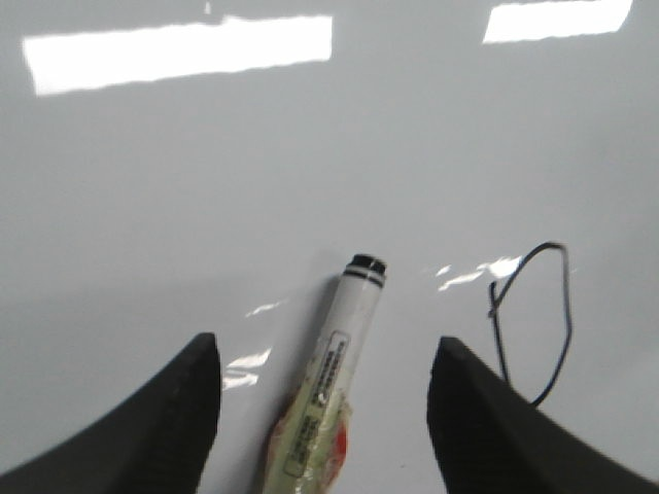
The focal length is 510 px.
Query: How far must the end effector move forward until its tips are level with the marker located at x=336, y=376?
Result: 4.1cm
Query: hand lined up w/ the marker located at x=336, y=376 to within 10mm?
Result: no
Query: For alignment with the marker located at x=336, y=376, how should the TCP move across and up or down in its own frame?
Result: right 0.3cm, then down 3.2cm
